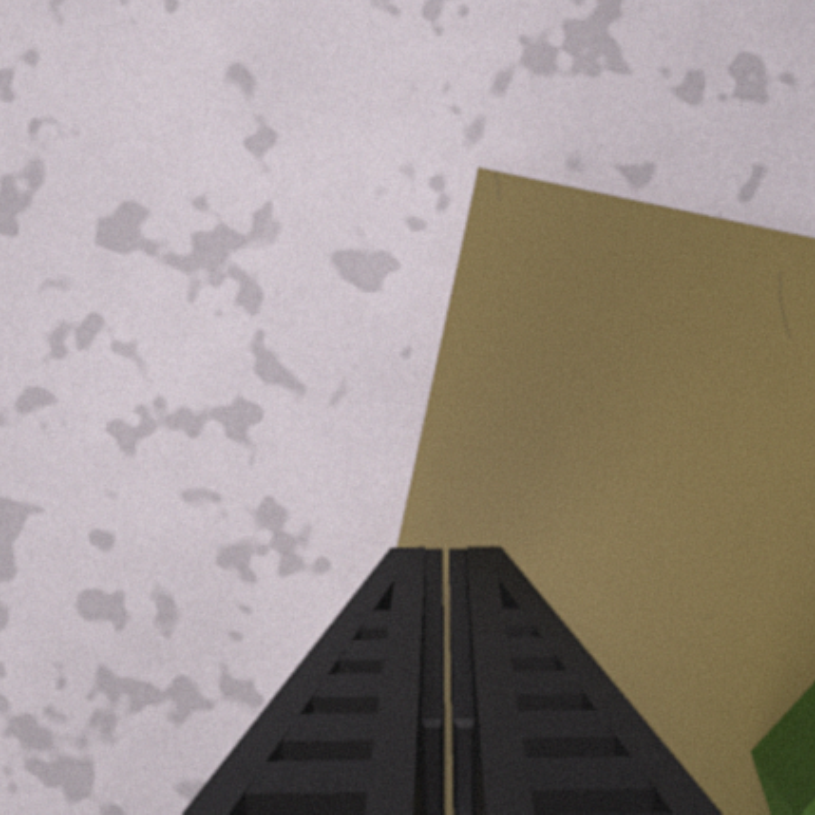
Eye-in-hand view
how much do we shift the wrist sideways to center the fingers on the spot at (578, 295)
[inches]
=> right 0.7 in
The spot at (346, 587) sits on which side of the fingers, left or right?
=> left
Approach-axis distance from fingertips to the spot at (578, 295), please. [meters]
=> 0.016 m
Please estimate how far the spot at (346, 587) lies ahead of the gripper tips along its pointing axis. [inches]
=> 0.3 in
